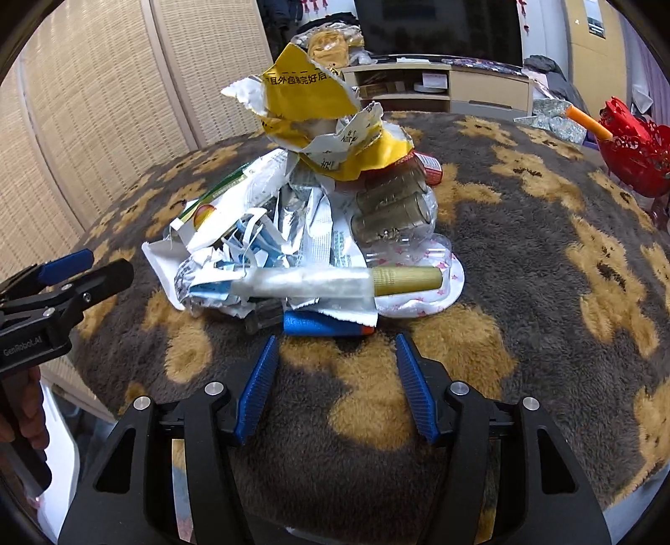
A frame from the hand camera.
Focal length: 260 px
From where the picture was taken, the point at (179, 97) is about 20.9 in away.
The real-world distance between the point at (179, 97) and the point at (510, 390) is approximately 36.3 in.
The camera's distance to the point at (510, 390) comes out to 3.5 in.
